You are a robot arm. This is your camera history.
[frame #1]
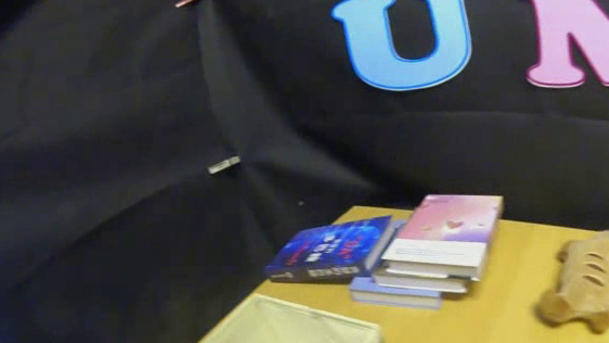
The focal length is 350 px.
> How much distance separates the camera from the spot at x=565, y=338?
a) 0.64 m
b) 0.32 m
b
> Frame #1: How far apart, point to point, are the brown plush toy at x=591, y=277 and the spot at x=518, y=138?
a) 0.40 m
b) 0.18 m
a
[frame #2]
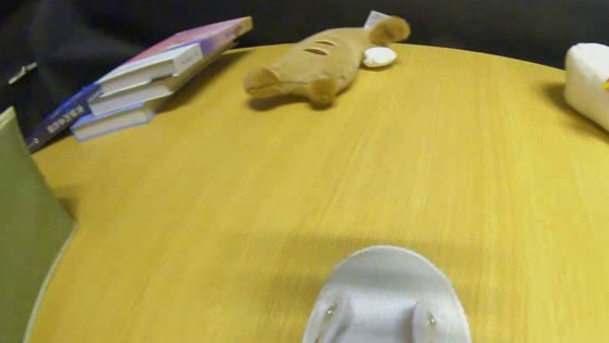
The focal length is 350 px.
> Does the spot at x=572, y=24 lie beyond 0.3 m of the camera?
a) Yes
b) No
a
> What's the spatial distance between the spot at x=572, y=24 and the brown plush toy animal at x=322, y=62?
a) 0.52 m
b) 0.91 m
a
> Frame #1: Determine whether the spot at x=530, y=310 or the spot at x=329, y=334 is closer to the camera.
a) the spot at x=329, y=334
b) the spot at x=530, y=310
a
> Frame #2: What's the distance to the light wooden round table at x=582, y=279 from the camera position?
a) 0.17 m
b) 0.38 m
a
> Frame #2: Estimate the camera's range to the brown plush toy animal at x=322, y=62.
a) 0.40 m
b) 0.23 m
a
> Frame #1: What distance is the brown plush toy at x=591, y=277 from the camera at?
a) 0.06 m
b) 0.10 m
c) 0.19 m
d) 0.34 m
d
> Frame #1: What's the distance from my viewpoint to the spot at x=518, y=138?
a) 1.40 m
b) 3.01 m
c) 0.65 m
c
